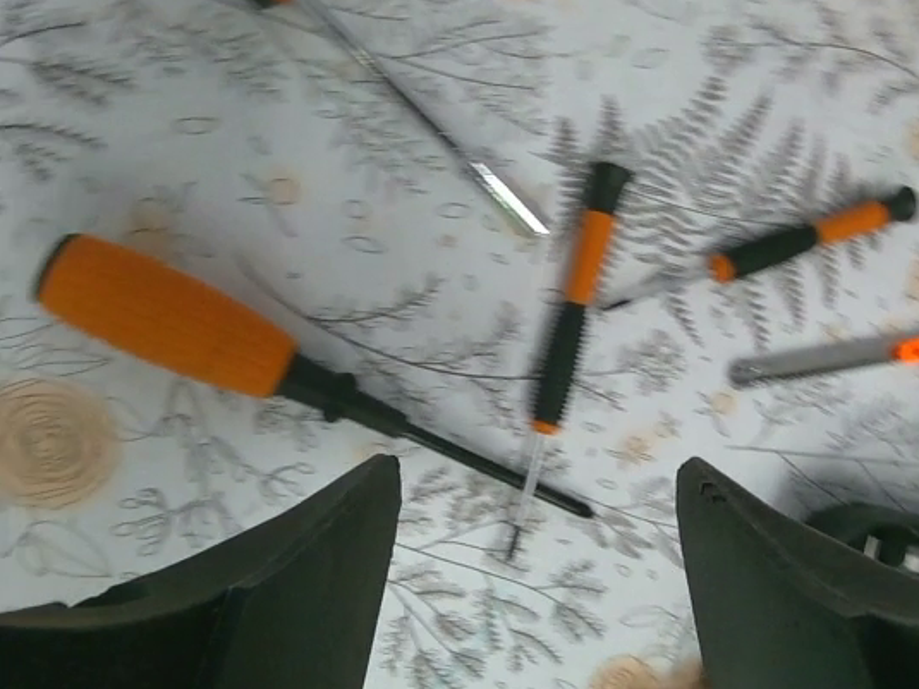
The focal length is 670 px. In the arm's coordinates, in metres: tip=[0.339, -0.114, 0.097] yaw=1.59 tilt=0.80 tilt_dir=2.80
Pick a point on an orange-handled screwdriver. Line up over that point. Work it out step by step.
Orange-handled screwdriver: at (119, 294)
Going straight down, the gripper lands at: (453, 408)
Gap right in the picture ≈ -0.093 m
Gap up in the picture ≈ 0.039 m
Picture right, in the arm's axes = (cos(yaw), sin(yaw)) = (cos(1.59), sin(1.59)) = (-0.019, 1.000)
Picture up, in the arm's axes = (-sin(yaw), cos(yaw)) = (-1.000, -0.019)
Move = gap right · picture right + gap up · picture up = -0.093 · (-0.019, 1.000) + 0.039 · (-1.000, -0.019) = (-0.037, -0.094) m
Goal = tip + move = (0.339, -0.114) + (-0.037, -0.094) = (0.302, -0.208) m
Distance to move = √((-0.037)² + (-0.094)²) = 0.101 m
Lined up to begin with (within 0.02 m)? 0.101 ≥ 0.02, so no
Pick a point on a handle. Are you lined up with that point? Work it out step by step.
Handle: at (610, 177)
Going straight down, the gripper lands at: (453, 408)
Gap right in the picture ≈ 0.052 m
Gap up in the picture ≈ 0.078 m
Picture right, in the arm's axes = (cos(yaw), sin(yaw)) = (cos(1.59), sin(1.59)) = (-0.019, 1.000)
Picture up, in the arm's axes = (-sin(yaw), cos(yaw)) = (-1.000, -0.019)
Move = gap right · picture right + gap up · picture up = 0.052 · (-0.019, 1.000) + 0.078 · (-1.000, -0.019) = (-0.079, 0.051) m
Goal = tip + move = (0.339, -0.114) + (-0.079, 0.051) = (0.260, -0.063) m
Distance to move = √((-0.079)² + 0.051²) = 0.094 m
Lined up (within 0.02 m)? 0.094 ≥ 0.02, so no
